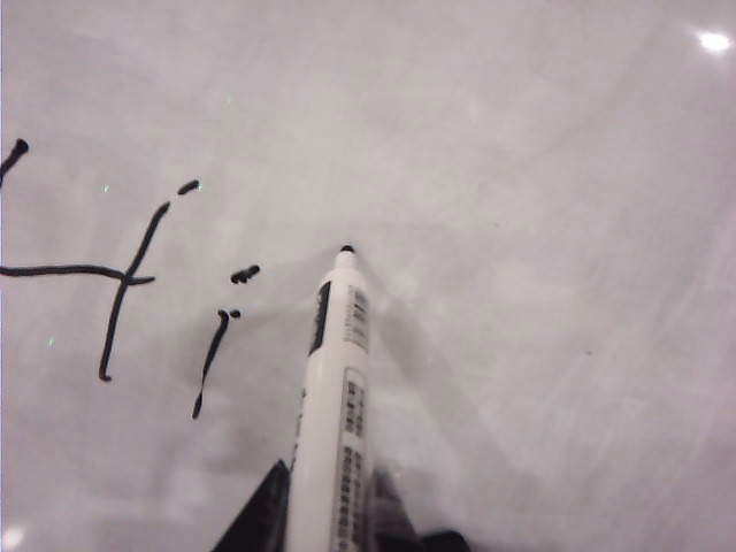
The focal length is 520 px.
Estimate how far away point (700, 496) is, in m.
0.18
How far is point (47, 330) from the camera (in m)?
0.19
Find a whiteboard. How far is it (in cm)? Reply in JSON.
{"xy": [522, 166], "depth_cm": 15.7}
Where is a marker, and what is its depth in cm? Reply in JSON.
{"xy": [328, 465], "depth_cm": 9.3}
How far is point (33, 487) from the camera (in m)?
0.21
